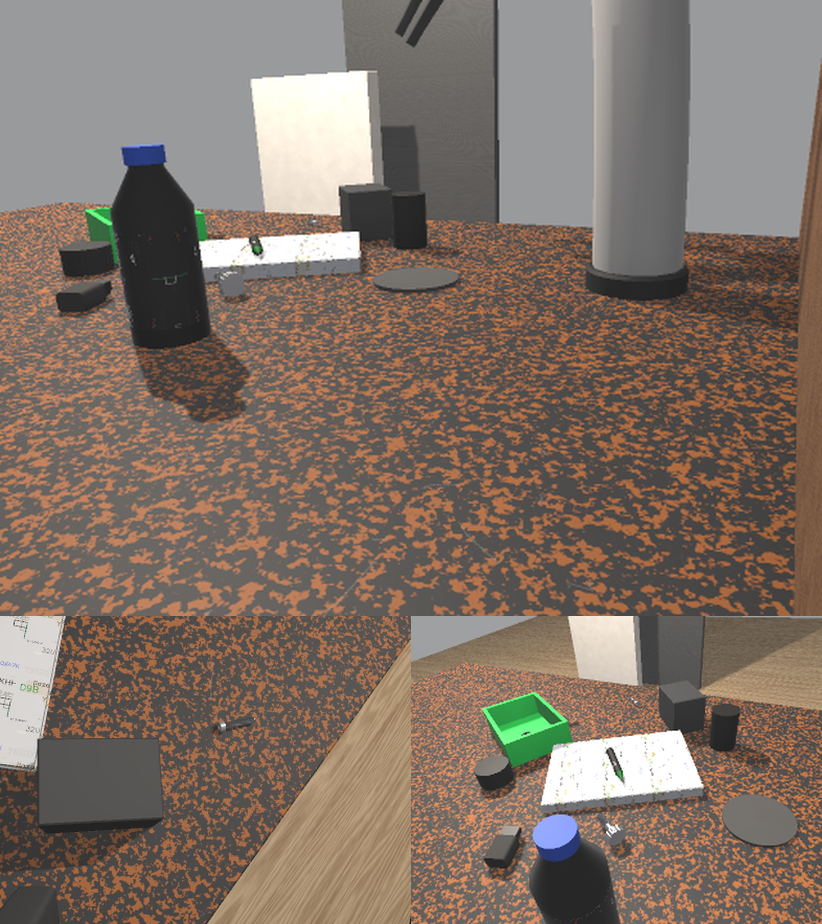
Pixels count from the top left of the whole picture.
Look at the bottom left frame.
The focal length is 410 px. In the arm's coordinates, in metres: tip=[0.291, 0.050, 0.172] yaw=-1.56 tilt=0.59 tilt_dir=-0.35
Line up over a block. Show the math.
Block: pixel (98, 784)
Going straight down, the gripper lands at: (131, 879)
Offset right in the picture ≈ -0.029 m
Offset up in the picture ≈ 0.063 m
Picture right, in the arm's axes = (cos(yaw), sin(yaw)) = (cos(-1.56), sin(-1.56)) = (0.011, -1.000)
Picture up, in the arm's axes = (-sin(yaw), cos(yaw)) = (1.000, 0.011)
Move = offset right × picture right + offset up × picture up = -0.029 × (0.011, -1.000) + 0.063 × (1.000, 0.011) = (0.063, 0.030) m
Goal = tip + move = (0.291, 0.050) + (0.063, 0.030) = (0.354, 0.080) m
Length of the move = √(0.063² + 0.030²) = 0.070 m
Lined up before the move (within 0.02 m)? 0.070 ≥ 0.02, so no
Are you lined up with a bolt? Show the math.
Bolt: pixel (234, 723)
Going straight down, the gripper lands at: (131, 879)
Offset right in the picture ≈ 0.087 m
Offset up in the picture ≈ 0.136 m
Picture right, in the arm's axes = (cos(yaw), sin(yaw)) = (cos(-1.56), sin(-1.56)) = (0.011, -1.000)
Picture up, in the arm's axes = (-sin(yaw), cos(yaw)) = (1.000, 0.011)
Move = offset right × picture right + offset up × picture up = 0.087 × (0.011, -1.000) + 0.136 × (1.000, 0.011) = (0.137, -0.086) m
Goal = tip + move = (0.291, 0.050) + (0.137, -0.086) = (0.428, -0.036) m
Length of the move = √(0.137² + (-0.086)²) = 0.162 m
Lined up (within 0.02 m)? 0.162 ≥ 0.02, so no
